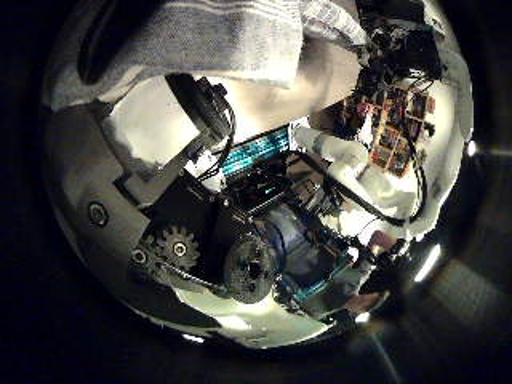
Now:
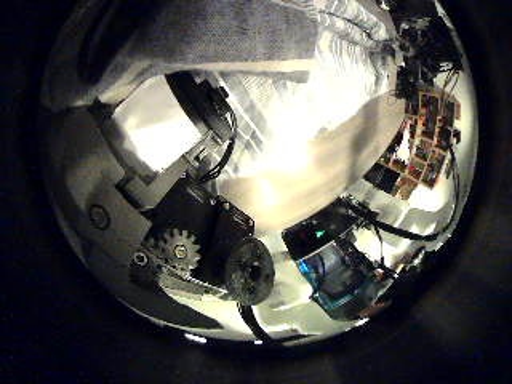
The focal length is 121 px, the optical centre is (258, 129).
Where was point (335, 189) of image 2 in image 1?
[268, 110]
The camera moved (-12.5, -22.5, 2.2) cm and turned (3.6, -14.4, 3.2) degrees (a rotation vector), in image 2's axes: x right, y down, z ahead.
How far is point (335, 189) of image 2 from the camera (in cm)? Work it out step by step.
Match in image 1: (268, 110)
Lens distortion: too large to triangulate
Depth by eye ≈ 31.0 cm
